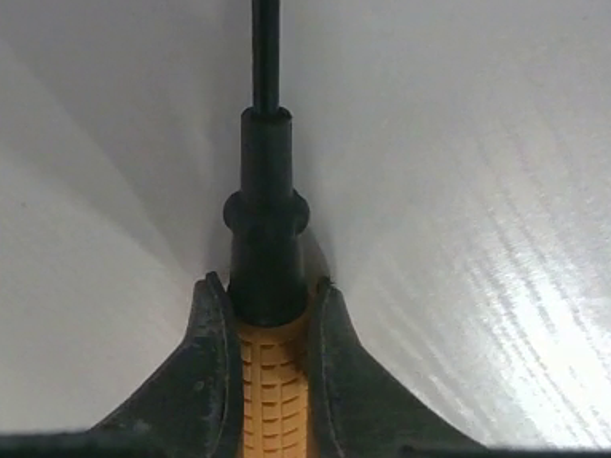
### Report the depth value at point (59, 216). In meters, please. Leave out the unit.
0.148

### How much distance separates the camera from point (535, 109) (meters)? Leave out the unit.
0.121

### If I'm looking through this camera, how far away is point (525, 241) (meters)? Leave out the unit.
0.140

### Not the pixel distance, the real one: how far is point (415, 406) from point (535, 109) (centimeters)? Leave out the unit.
6.3

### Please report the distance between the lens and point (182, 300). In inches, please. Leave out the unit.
6.3

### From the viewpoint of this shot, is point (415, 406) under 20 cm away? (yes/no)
Yes

